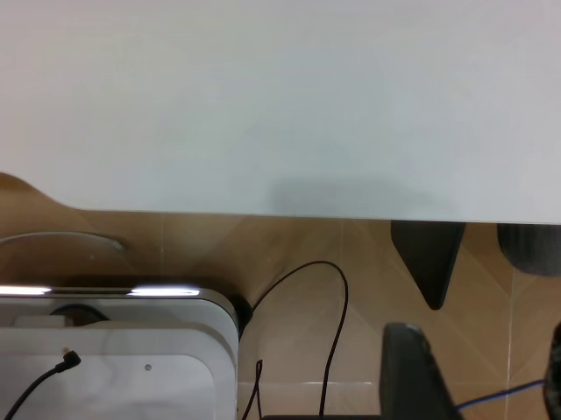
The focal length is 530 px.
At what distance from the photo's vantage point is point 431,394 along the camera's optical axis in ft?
0.300

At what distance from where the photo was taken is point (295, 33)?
35.3cm

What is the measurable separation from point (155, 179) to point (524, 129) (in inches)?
10.03

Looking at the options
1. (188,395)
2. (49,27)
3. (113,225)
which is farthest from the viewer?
(113,225)

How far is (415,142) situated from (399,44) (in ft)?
0.218

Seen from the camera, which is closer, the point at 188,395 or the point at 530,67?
the point at 530,67

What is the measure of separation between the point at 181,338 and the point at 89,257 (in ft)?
0.901

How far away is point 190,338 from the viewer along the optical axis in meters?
0.505

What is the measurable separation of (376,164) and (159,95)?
0.152 m

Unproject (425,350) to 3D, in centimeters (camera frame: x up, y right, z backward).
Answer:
(-2.8, 3.0, -10.9)

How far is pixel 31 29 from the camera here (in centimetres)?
33.8

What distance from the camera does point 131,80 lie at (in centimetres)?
34.6

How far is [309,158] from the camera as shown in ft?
1.182

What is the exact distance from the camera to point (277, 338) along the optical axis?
0.762m

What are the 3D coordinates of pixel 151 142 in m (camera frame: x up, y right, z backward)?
(0.047, -0.081, -0.349)

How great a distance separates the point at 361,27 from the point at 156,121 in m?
0.149

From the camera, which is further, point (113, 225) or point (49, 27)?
point (113, 225)

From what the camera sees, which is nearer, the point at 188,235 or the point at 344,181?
the point at 344,181

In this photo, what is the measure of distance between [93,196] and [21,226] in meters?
0.410

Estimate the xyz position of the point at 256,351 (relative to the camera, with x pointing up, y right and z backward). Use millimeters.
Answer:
(-196, -27, -761)

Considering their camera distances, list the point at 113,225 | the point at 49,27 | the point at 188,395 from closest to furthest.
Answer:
the point at 49,27 < the point at 188,395 < the point at 113,225

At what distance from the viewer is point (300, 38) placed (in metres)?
0.354

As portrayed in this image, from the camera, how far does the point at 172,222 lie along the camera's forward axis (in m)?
0.730
